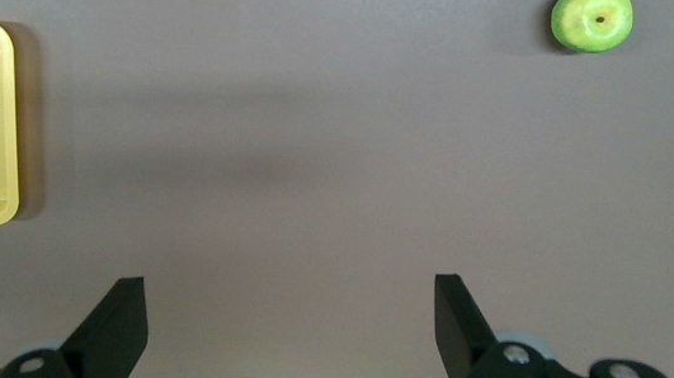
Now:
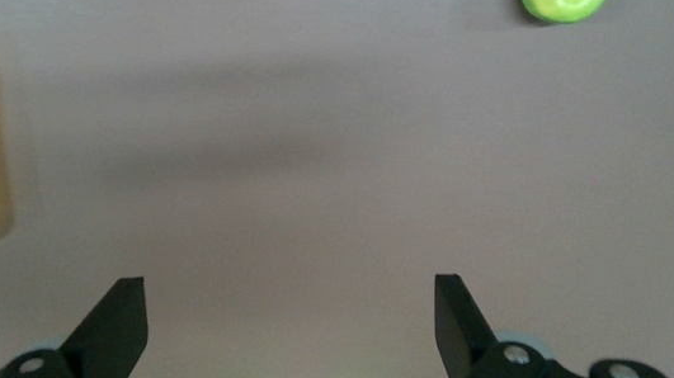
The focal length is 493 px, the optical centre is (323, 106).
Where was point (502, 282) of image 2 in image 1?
[513, 298]
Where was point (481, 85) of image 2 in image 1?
[507, 106]
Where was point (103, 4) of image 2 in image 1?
[155, 2]
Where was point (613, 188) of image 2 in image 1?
[626, 214]
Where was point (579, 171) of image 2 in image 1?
[594, 195]
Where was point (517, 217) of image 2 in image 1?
[532, 235]
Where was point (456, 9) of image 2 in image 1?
[488, 32]
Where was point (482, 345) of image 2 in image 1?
on the gripper
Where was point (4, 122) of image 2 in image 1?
[48, 106]
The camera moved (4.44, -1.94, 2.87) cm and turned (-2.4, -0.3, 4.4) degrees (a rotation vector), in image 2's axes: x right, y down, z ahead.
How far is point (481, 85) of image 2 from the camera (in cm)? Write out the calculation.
In image 1: (507, 106)
Lens distortion: small
Corrected for the turn = (507, 106) rotated by (2.4, 0.3, -4.4) degrees = (509, 71)
Parallax in x = 509 - 481 = 28 px
Pixels from centre = 509 - 323 = 186 px
Depth = (focal length * move right - pixels from centre * move ahead) / parallax = (493 * 4.44 - 186 * 2.87) / 28 = (2188.92 - 533.82) / 28 = 1655.1 / 28 = 59.1 cm
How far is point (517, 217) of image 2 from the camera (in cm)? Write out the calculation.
In image 1: (532, 235)
Lens distortion: small
Corrected for the turn = (532, 235) rotated by (2.4, 0.3, -4.4) degrees = (542, 197)
Parallax in x = 542 - 517 = 25 px
Pixels from centre = 542 - 323 = 219 px
Depth = (focal length * move right - pixels from centre * move ahead) / parallax = (493 * 4.44 - 219 * 2.87) / 25 = (2188.92 - 628.53) / 25 = 1560.39 / 25 = 62.4 cm
